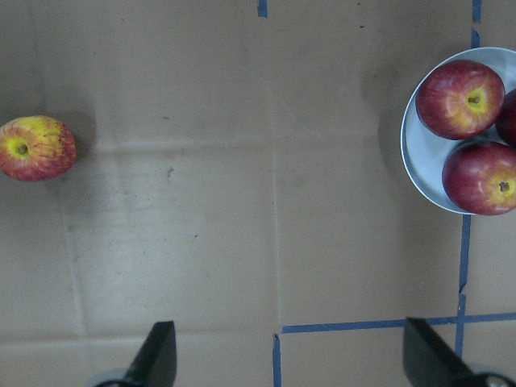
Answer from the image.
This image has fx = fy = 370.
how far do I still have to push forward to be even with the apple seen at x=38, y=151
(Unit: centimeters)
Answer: About 20.8 cm along the axis.
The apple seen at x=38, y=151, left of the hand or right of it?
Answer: From what I can see, left.
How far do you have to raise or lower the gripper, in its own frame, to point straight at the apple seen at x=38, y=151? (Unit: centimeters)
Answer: It's 7.9 cm up.
